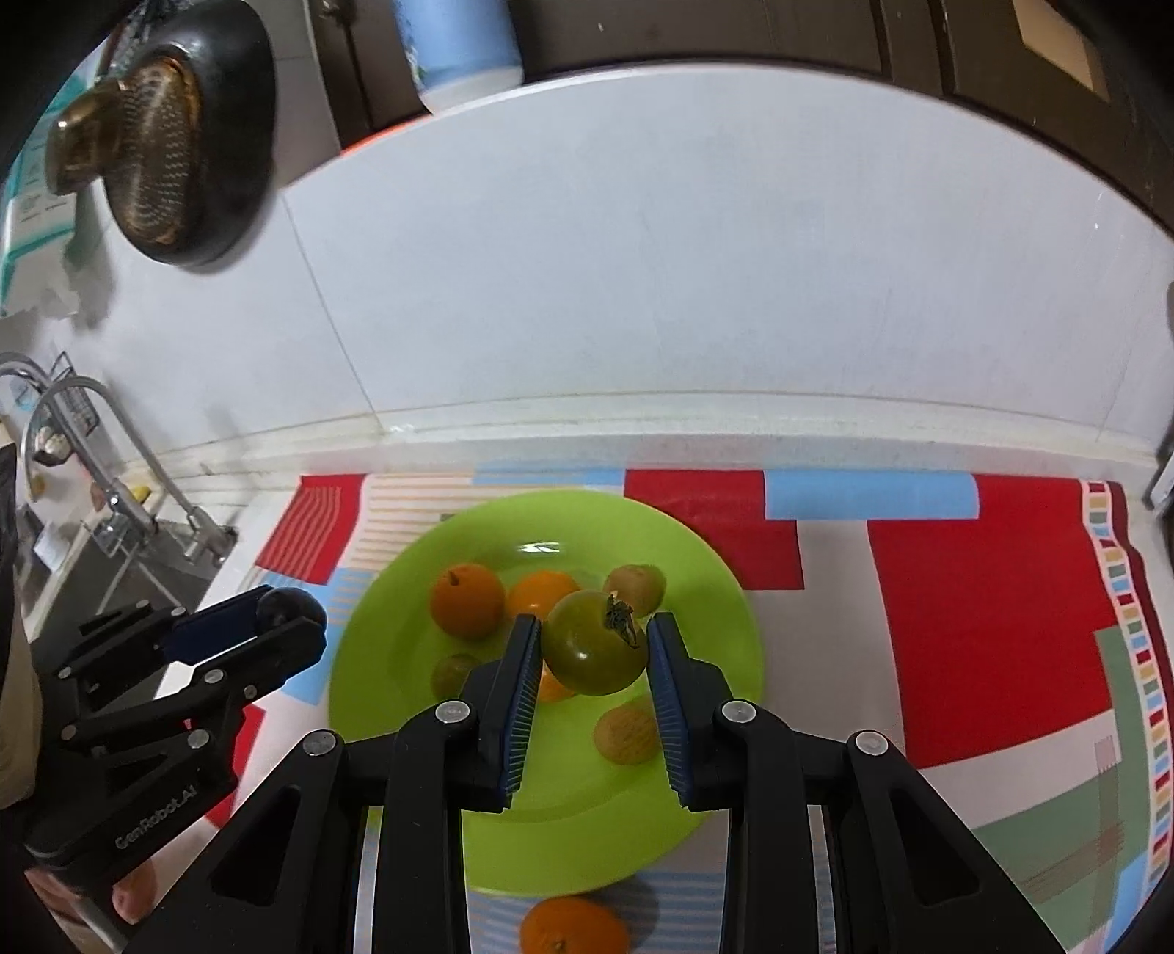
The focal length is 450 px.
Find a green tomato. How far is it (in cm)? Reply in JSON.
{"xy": [593, 643], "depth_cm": 10.4}
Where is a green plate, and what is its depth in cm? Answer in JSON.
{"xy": [585, 823], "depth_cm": 14.9}
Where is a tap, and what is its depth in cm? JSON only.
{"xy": [210, 538], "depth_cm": 32.5}
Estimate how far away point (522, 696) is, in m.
0.083
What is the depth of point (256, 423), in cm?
33.6
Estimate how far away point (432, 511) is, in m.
0.297
